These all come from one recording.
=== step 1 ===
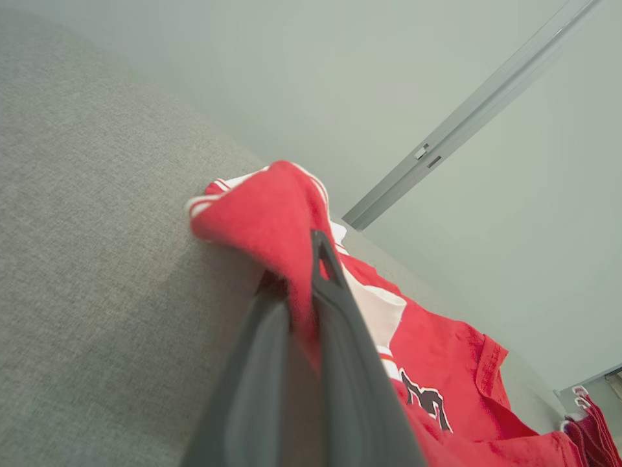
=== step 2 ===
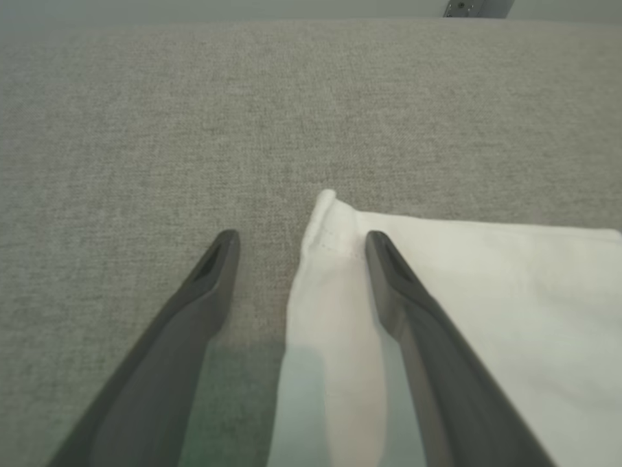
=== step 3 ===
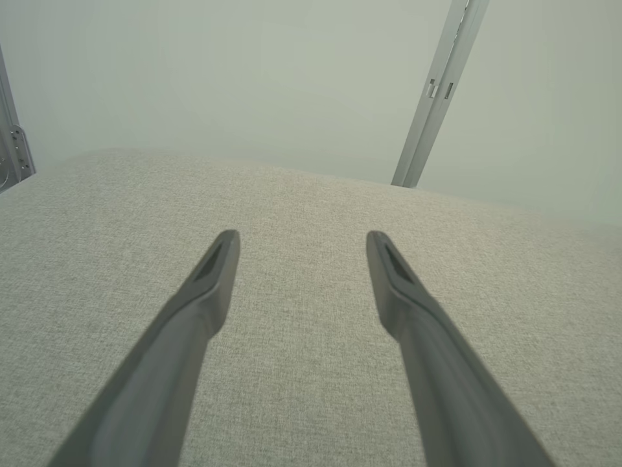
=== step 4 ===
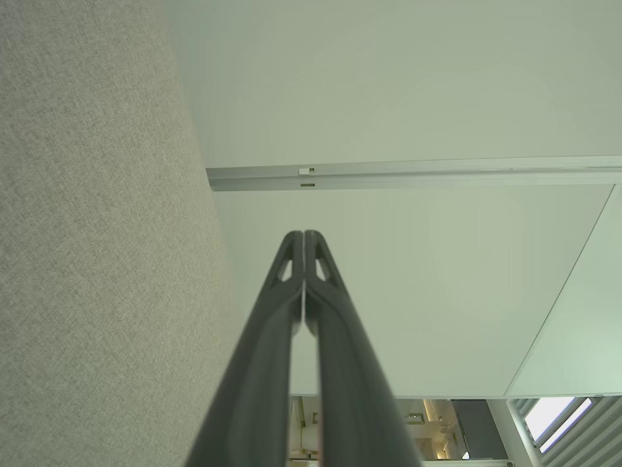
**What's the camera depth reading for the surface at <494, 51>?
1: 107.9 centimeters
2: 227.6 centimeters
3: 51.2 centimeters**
3

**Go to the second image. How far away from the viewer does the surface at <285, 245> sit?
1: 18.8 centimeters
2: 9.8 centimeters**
2

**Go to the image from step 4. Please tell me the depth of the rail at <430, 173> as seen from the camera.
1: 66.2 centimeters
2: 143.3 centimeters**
1

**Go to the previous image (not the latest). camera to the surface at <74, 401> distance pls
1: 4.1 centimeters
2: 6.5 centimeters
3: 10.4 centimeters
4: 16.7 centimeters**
4

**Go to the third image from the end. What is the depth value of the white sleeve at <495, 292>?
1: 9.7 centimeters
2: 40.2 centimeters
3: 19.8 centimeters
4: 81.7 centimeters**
1

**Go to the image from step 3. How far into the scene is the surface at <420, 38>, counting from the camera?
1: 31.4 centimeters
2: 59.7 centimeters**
2

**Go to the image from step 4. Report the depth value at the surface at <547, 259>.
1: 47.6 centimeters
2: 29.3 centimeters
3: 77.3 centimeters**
3

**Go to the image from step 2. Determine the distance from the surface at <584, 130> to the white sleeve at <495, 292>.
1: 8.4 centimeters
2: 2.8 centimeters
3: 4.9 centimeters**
1

